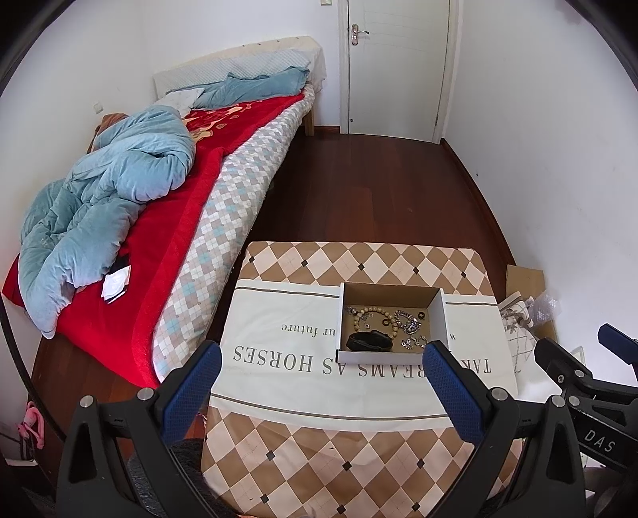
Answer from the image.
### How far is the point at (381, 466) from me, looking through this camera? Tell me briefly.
It's 283 millimetres away.

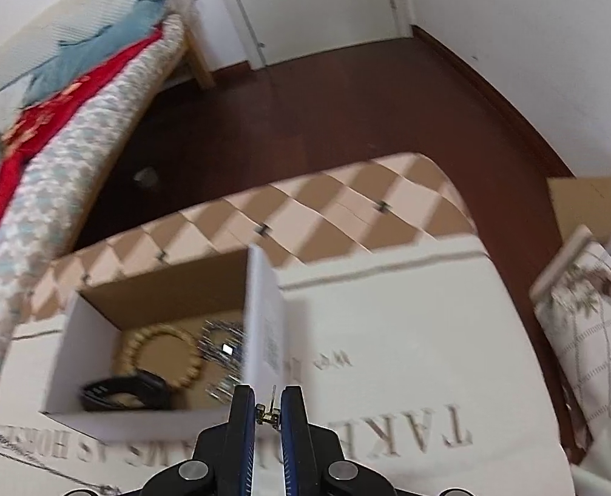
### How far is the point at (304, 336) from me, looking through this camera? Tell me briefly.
It's 288 millimetres away.

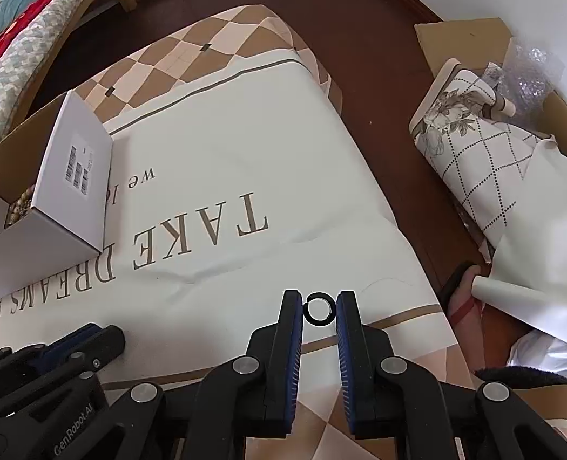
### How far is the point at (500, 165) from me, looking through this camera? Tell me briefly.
It's 418 millimetres away.

